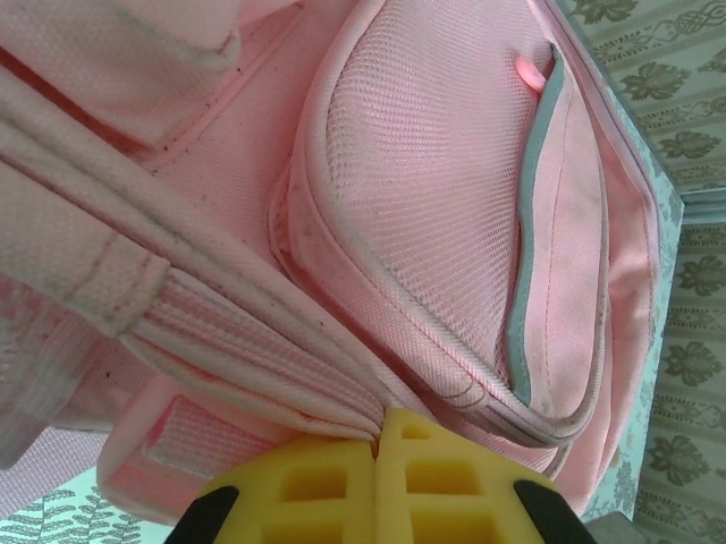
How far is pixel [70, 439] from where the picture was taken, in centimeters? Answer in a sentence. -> The distance between the lens and pixel [70, 439] is 18.9 centimeters.
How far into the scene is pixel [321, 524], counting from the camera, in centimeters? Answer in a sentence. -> In camera coordinates, pixel [321, 524] has a depth of 5.9 centimeters.
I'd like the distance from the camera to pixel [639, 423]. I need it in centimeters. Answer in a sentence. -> Pixel [639, 423] sits 57.9 centimeters from the camera.
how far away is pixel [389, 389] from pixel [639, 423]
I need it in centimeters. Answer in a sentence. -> The distance of pixel [639, 423] from pixel [389, 389] is about 63.7 centimeters.
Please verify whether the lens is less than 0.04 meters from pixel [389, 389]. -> No
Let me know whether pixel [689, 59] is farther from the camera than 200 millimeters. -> Yes
